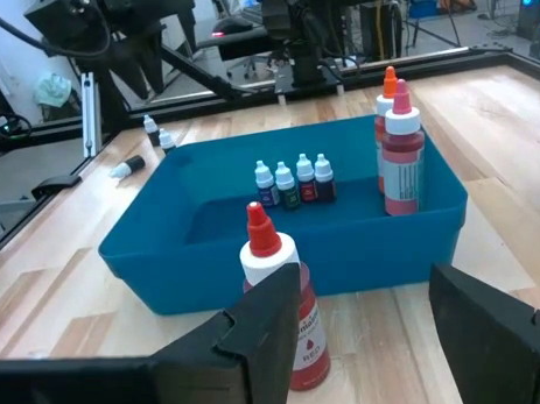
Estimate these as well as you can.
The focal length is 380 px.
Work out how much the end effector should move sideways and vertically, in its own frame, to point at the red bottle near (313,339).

1.8 cm to the left and 8.3 cm down

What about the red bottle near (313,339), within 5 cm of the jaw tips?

No

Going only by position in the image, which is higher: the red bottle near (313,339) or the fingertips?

The fingertips

